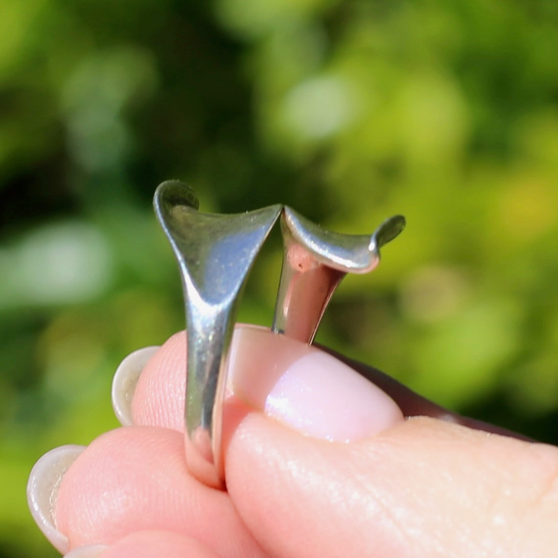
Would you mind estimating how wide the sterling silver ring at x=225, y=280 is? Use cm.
~2.3 cm
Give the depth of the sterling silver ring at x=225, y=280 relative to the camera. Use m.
~0.093 m
